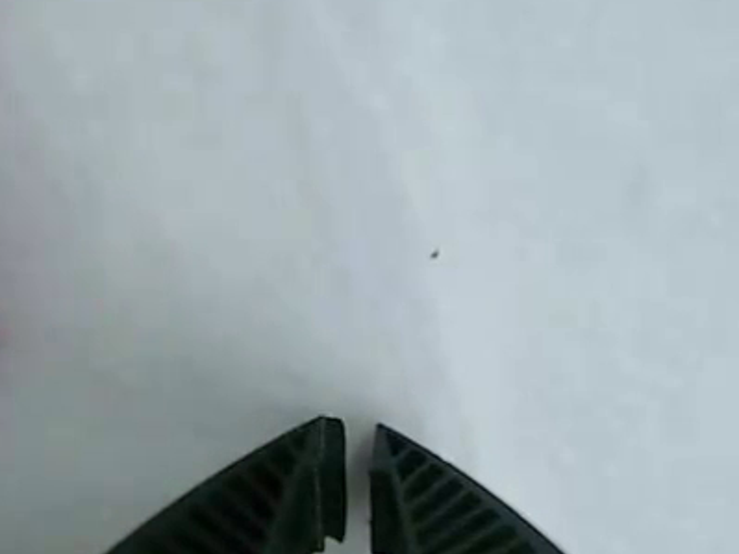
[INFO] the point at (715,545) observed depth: 14.9 centimetres
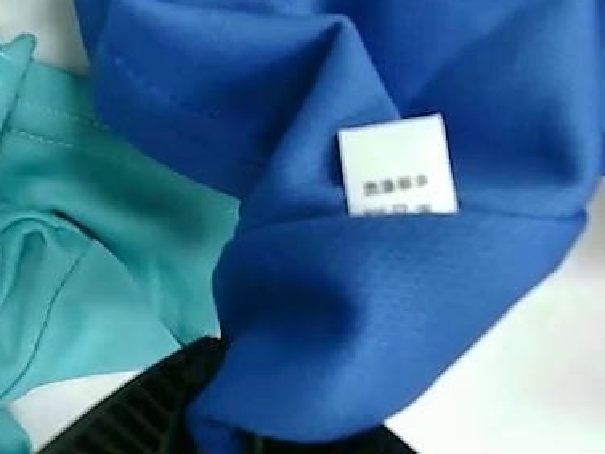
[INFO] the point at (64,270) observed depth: 16.7 centimetres
